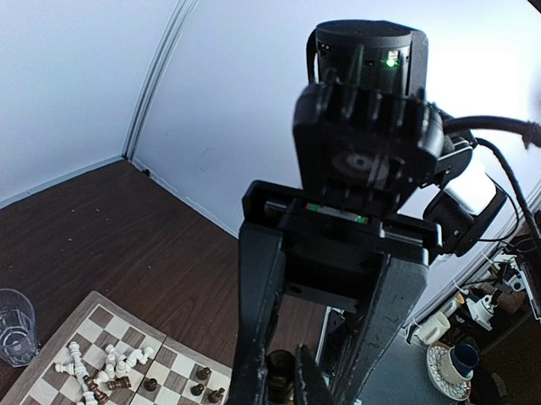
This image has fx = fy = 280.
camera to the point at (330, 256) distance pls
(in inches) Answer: 5.1 in
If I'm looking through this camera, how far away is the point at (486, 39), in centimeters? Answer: 44.1 cm
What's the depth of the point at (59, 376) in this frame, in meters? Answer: 0.252 m
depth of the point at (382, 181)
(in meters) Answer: 0.078 m
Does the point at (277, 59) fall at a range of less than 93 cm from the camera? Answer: Yes
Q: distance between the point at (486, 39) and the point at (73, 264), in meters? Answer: 0.967 m
